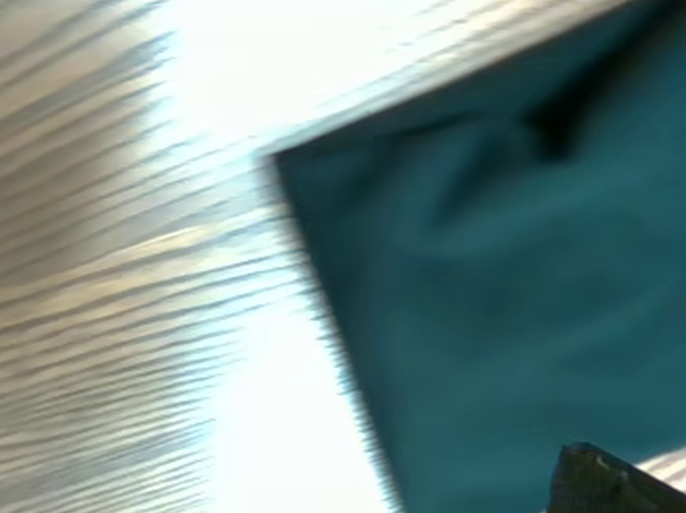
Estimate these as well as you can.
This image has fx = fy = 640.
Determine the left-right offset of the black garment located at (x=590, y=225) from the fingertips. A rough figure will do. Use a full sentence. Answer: Lining my fingers up with the black garment located at (x=590, y=225) takes a sideways move of 13 centimeters to the right.
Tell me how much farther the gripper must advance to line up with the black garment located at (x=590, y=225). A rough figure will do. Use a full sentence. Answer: The remaining forward travel before the fingers are even with the black garment located at (x=590, y=225) is 15 centimeters.
